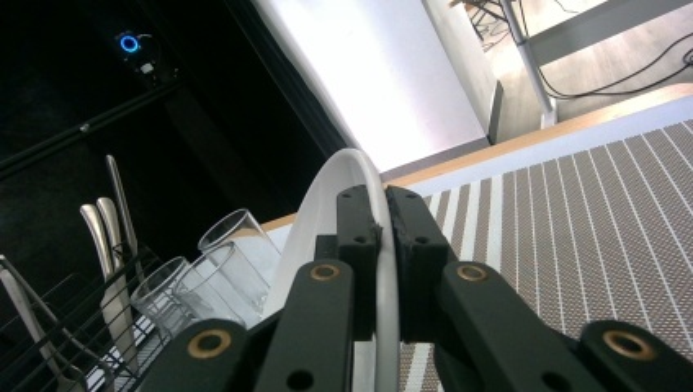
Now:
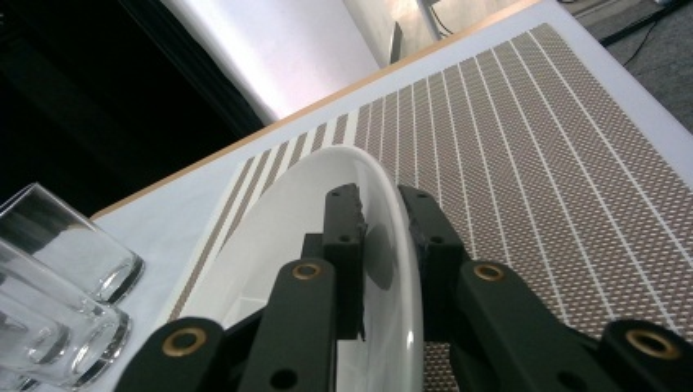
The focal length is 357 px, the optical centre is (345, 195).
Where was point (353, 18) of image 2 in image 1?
[458, 76]
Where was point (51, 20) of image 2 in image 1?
[208, 69]
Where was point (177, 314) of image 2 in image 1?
hidden
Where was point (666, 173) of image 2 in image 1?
out of view
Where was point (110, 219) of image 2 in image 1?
[252, 238]
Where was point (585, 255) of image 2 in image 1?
out of view
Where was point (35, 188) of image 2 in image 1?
[244, 210]
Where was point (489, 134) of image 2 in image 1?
[644, 215]
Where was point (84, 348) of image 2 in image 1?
hidden
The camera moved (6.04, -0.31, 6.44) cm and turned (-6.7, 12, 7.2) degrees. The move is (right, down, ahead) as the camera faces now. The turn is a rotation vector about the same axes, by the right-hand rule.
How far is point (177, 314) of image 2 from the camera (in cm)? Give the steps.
Same point in image 1: hidden, so can't triangulate
Estimated depth ≈ 24.4 cm
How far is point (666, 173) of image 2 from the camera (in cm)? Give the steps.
Same point in image 1: out of view, so can't triangulate
Estimated depth ≈ 13.3 cm
